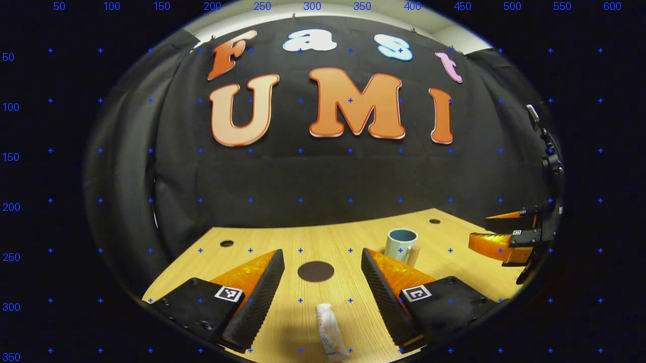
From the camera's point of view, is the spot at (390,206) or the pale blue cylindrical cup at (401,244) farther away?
The spot at (390,206)
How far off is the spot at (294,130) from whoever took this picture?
58.6 centimeters
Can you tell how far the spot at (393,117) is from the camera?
58.6 centimeters
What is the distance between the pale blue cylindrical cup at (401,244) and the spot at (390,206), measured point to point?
40.7 centimeters
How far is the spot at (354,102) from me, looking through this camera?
56.7 centimeters
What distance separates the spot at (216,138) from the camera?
57.3 centimeters
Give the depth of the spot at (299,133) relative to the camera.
59.0 centimeters
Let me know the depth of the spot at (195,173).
60.2 centimeters
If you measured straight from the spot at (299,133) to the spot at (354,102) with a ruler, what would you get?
27.0 centimeters
